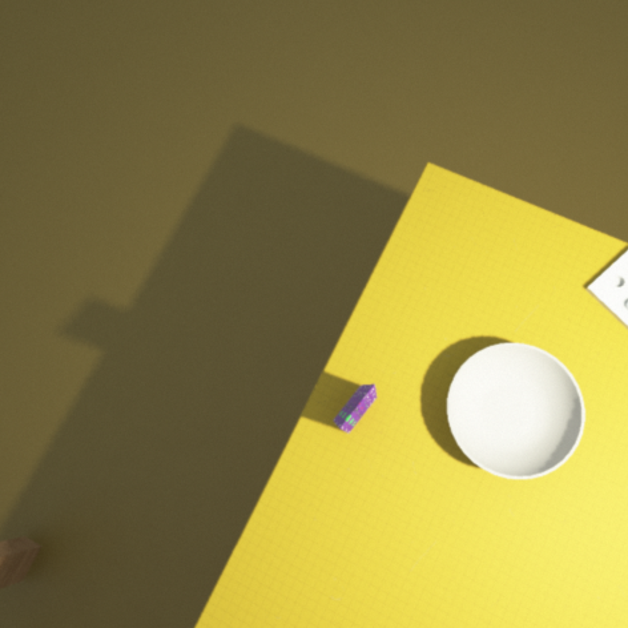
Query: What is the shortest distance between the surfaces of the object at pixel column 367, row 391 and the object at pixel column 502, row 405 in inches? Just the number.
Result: 3.9
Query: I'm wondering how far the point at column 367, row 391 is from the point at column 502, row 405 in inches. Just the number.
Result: 9.6
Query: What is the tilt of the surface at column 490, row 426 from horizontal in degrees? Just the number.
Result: 2
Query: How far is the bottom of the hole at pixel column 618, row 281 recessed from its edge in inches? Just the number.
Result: 0.4
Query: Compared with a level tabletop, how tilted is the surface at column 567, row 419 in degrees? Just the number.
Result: 54
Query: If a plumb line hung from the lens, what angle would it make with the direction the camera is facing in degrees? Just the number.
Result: 16
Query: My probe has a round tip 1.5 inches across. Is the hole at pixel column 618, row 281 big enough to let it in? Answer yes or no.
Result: no
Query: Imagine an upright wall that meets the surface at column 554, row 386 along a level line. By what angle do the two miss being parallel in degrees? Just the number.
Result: 42
